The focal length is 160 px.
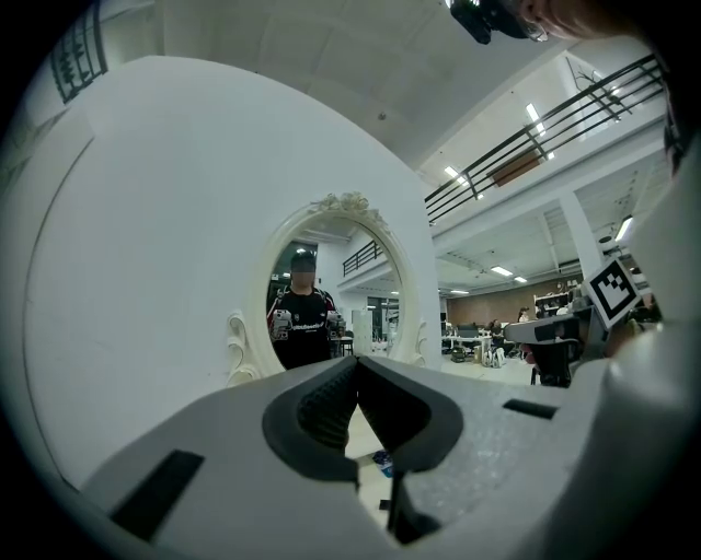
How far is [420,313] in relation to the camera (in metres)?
0.578

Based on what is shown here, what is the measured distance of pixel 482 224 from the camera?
2.016 meters

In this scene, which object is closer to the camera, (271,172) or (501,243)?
(271,172)

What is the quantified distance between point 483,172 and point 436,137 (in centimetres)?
157.6

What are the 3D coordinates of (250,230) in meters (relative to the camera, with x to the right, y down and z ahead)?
(-0.274, -0.124, 0.388)

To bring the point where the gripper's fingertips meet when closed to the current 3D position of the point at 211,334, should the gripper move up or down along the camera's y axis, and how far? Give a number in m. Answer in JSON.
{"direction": "down", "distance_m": 0.079}

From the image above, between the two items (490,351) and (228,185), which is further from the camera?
(490,351)

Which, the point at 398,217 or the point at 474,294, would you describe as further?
the point at 474,294

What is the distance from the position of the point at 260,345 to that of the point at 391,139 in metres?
5.100

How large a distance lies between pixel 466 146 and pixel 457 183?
193.1 centimetres

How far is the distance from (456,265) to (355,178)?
370.1cm

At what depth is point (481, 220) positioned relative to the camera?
201.9 cm

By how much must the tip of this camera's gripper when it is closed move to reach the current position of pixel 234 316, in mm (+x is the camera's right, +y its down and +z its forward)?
(-282, 39, 218)

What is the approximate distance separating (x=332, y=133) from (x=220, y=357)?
3.073 feet

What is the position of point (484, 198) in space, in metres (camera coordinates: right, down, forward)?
(1.926, -1.153, 1.904)

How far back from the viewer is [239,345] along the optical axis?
0.322 m

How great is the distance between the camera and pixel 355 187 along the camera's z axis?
59.5cm

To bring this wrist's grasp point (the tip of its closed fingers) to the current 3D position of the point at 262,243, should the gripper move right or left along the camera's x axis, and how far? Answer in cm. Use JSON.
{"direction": "left", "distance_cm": 24.7}

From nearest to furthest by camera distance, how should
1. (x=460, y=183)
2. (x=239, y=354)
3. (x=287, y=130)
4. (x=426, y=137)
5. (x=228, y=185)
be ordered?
(x=239, y=354) → (x=228, y=185) → (x=287, y=130) → (x=460, y=183) → (x=426, y=137)

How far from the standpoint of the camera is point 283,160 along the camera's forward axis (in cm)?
47.4

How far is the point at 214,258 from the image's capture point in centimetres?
33.4

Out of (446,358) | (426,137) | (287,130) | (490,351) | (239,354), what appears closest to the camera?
(239,354)

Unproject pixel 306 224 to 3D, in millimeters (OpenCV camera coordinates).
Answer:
(-141, -156, 469)

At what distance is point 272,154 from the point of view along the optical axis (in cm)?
45.9

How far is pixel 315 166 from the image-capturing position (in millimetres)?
528

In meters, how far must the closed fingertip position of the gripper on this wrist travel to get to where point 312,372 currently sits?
0.041

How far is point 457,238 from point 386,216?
7.939 ft
